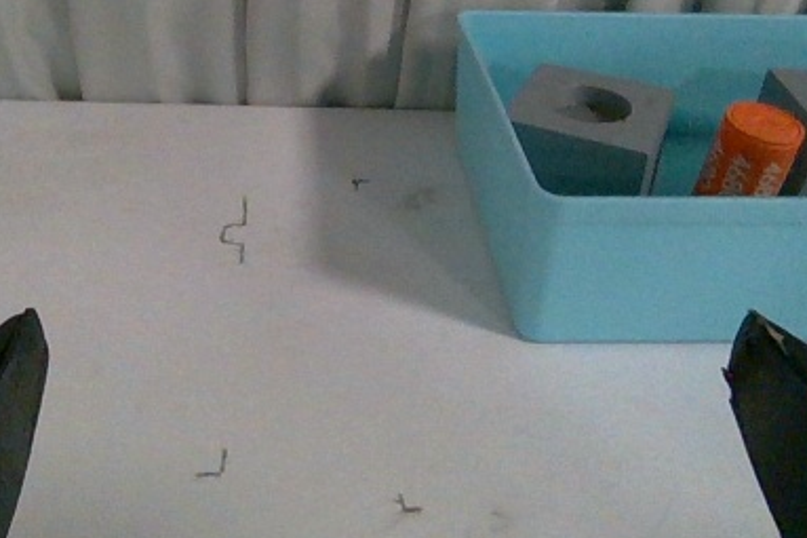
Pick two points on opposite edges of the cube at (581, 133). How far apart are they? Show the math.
Physical size ≈ 8.3 cm
Endpoints: (513, 121), (660, 149)
Size in the image = sqrt((660 - 513)^2 + (149 - 121)^2) = 150 px
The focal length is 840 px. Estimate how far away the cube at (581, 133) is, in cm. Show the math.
Distance = focal length * physical size / size in the image = 840 * 8.3 / 150 = 46.5 cm
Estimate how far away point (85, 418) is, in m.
0.414
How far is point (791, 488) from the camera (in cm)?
8.8
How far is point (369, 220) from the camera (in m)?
0.555
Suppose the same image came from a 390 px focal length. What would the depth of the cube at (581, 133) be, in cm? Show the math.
Distance = focal length * physical size / size in the image = 390 * 8.3 / 150 = 21.6 cm
